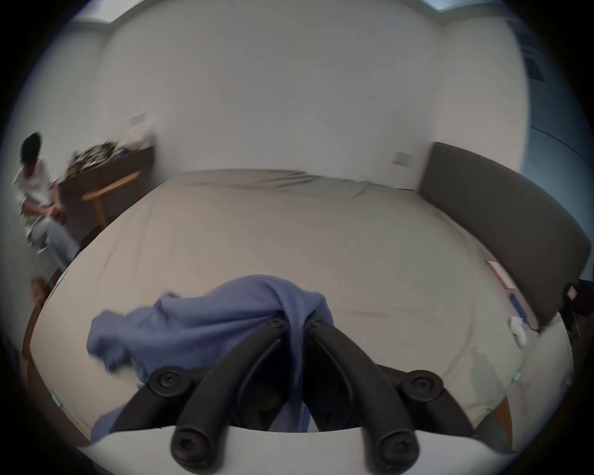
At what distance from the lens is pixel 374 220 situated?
2.308 ft

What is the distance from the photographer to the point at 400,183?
1284 mm

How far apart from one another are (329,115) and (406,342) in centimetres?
126.0

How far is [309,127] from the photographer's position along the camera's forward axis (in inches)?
40.79

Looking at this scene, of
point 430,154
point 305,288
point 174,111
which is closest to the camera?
point 305,288

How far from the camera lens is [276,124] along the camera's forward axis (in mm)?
1013

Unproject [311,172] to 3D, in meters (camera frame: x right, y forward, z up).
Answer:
(0.104, 1.218, 0.473)

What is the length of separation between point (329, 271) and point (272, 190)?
1.869 ft

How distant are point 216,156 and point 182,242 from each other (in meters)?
0.912

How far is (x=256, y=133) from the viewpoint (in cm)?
103.5

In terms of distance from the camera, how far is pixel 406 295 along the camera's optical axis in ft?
1.248

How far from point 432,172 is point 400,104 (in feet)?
1.955

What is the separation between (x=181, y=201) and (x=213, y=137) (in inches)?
24.99

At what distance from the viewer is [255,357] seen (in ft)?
0.206

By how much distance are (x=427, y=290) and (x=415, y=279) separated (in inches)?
1.98

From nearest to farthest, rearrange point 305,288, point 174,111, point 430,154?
point 305,288
point 174,111
point 430,154

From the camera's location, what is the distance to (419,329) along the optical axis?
0.971 ft

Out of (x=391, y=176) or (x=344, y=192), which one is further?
(x=391, y=176)

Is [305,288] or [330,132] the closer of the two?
[305,288]

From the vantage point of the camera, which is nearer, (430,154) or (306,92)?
(306,92)

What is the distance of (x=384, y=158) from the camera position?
1.166m

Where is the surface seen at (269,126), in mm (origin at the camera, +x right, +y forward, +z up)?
(-189, 1013, 747)

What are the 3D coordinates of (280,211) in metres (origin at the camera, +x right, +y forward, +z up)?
(-0.067, 0.676, 0.105)
